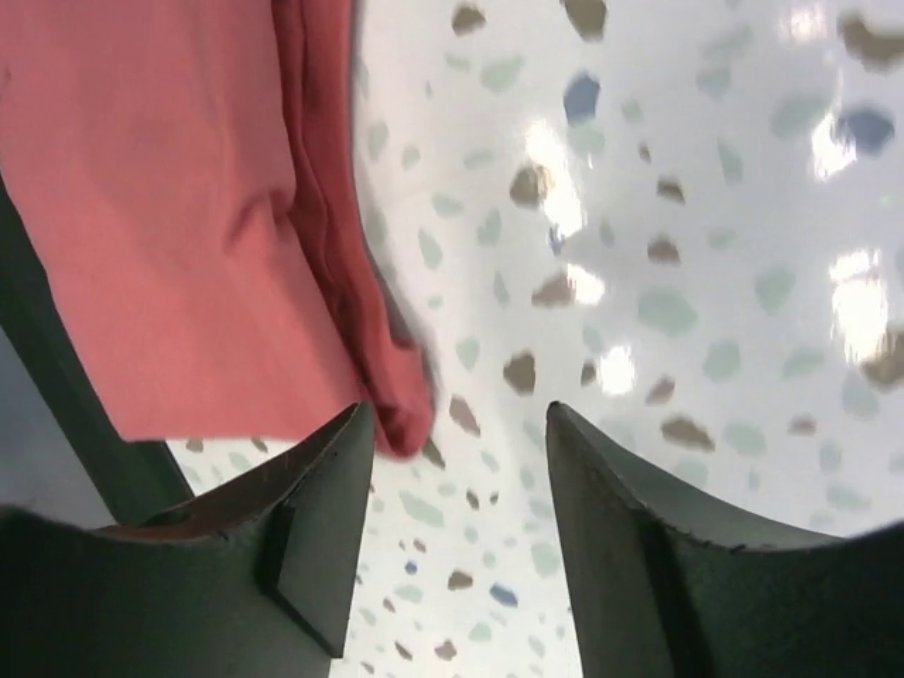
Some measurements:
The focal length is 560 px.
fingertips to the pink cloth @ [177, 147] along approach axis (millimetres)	133
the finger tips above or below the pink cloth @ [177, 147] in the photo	below
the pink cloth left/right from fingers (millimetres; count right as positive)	-120
